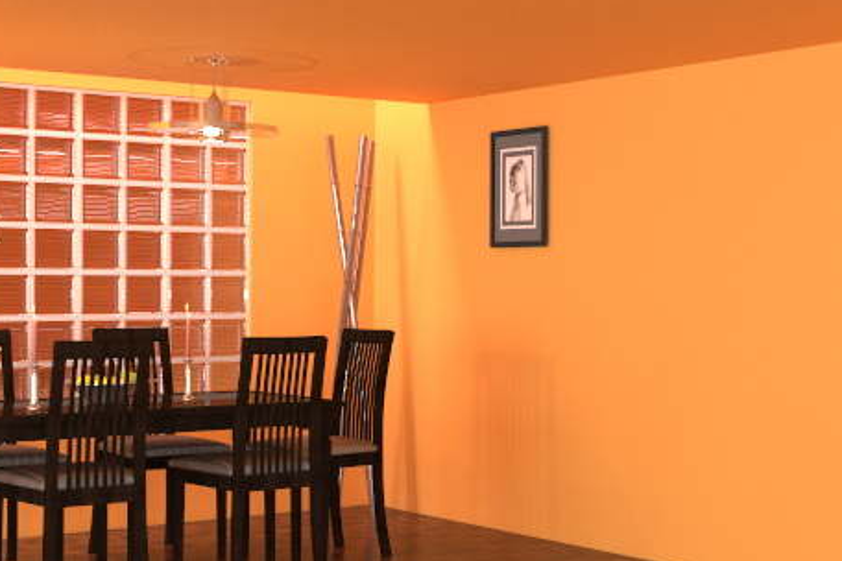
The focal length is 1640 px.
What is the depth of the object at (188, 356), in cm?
545.5
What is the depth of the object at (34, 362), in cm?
504.4
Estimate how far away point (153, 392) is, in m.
5.237
